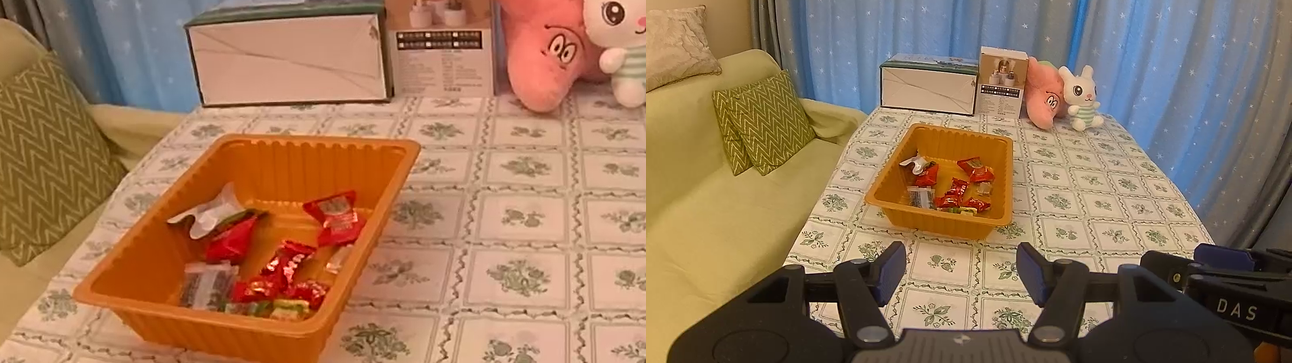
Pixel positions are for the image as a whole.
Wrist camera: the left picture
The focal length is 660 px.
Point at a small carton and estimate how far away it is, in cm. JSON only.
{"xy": [442, 22], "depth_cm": 79.6}
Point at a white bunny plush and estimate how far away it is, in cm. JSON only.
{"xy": [635, 31], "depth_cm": 72.0}
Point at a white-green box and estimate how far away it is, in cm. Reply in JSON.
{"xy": [288, 57], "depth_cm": 84.6}
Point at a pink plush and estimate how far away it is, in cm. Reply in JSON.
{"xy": [548, 44], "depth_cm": 78.0}
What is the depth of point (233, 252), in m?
0.57
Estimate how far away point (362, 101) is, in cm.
86.1
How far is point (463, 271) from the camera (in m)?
0.55
